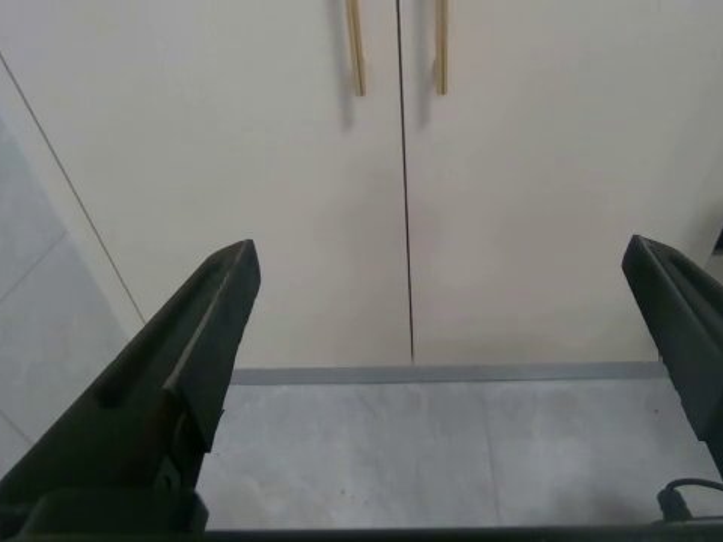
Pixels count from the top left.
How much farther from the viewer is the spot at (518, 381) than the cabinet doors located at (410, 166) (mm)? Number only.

297

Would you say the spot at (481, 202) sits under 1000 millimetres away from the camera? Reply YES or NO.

YES

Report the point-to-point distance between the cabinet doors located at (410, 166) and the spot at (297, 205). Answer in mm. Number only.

144

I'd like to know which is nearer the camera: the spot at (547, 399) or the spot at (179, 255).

spot at (179, 255)

